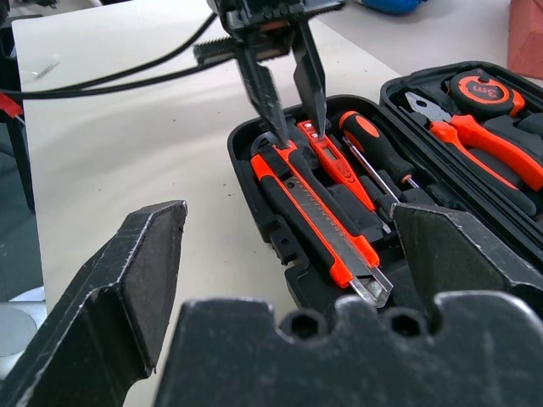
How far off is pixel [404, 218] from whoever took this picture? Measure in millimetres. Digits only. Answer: 98
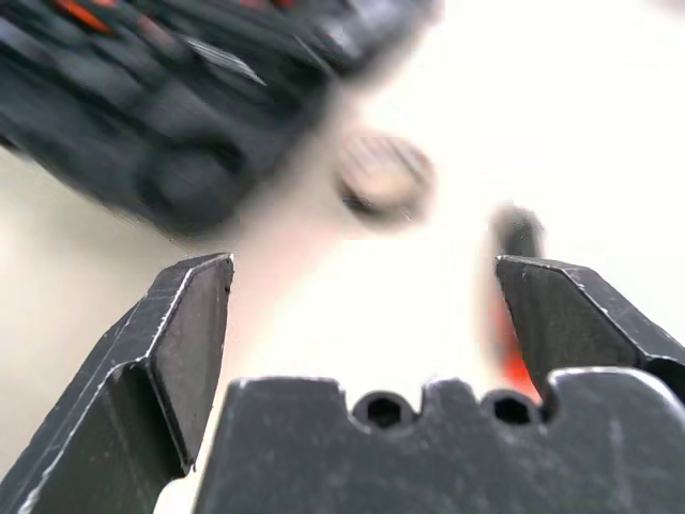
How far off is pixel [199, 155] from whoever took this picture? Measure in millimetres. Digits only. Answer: 234
